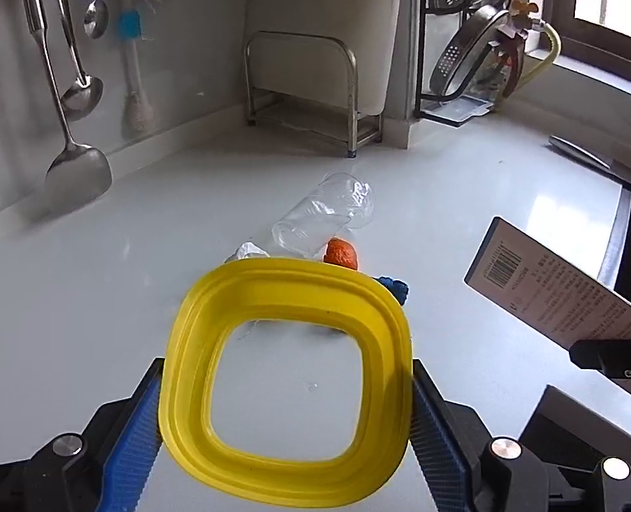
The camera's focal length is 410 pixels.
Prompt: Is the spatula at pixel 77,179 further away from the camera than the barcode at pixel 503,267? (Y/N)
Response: Y

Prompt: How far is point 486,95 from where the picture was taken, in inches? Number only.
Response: 28.1

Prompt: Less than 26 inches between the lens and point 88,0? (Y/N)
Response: Y

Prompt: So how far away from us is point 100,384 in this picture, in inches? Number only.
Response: 11.3

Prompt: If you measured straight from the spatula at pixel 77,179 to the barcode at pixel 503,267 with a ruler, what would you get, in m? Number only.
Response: 0.486

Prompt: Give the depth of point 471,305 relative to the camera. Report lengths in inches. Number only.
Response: 14.1

